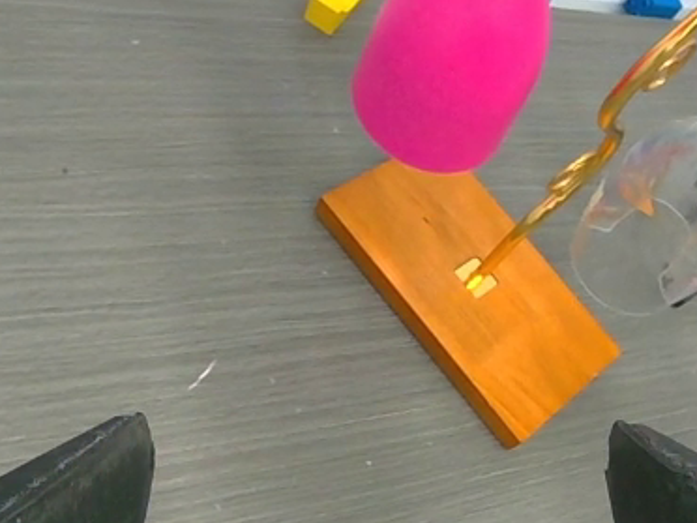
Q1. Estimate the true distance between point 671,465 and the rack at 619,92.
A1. 30.9 cm

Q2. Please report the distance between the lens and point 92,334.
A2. 48.0 cm

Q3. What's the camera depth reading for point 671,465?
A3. 11.1 cm

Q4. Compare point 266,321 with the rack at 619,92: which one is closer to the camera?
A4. The rack at 619,92

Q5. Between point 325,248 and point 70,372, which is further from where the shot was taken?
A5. Point 325,248

